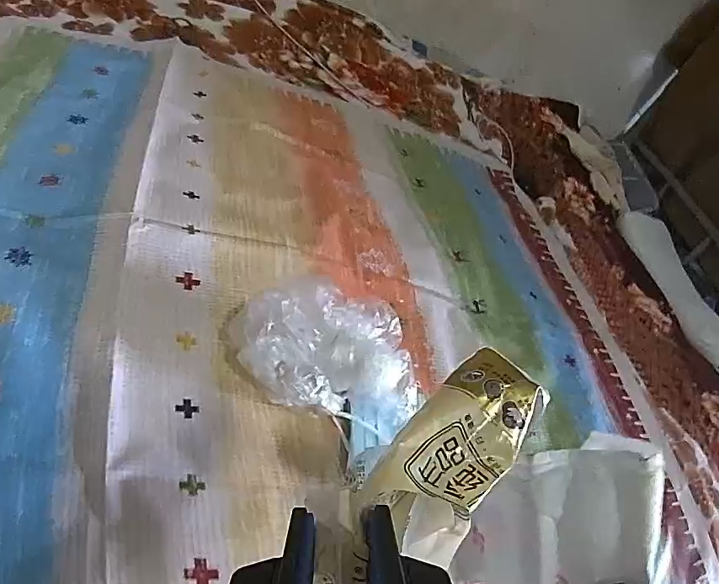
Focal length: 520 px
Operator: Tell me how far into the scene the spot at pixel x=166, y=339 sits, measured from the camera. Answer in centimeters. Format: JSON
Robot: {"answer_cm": 35}
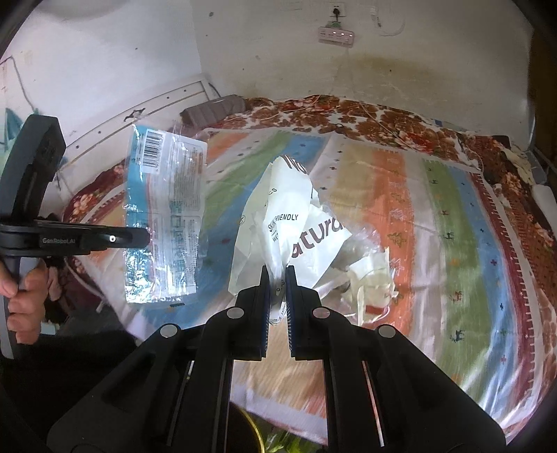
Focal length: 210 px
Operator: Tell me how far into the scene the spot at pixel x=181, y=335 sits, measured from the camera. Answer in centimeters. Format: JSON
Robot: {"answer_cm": 6}
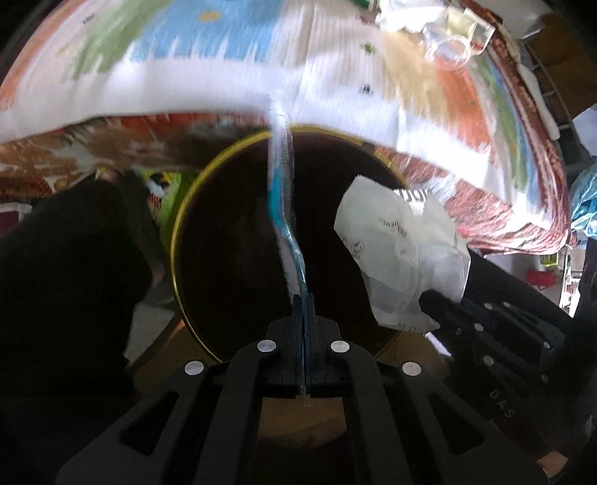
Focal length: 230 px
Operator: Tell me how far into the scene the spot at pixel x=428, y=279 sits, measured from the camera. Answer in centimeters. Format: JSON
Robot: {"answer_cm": 13}
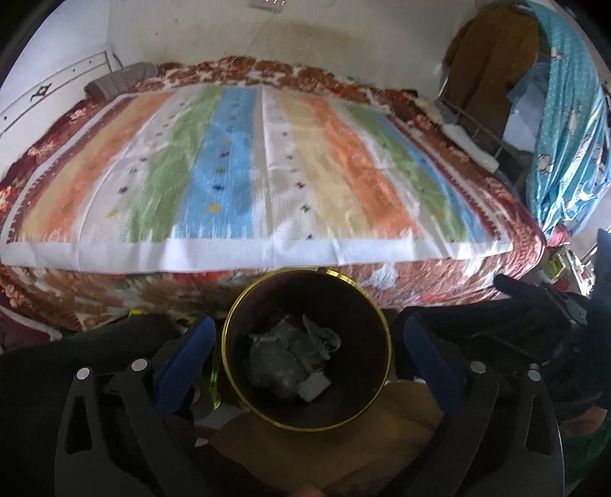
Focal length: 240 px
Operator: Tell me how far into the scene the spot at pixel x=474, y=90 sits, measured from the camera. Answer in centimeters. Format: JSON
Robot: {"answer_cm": 85}
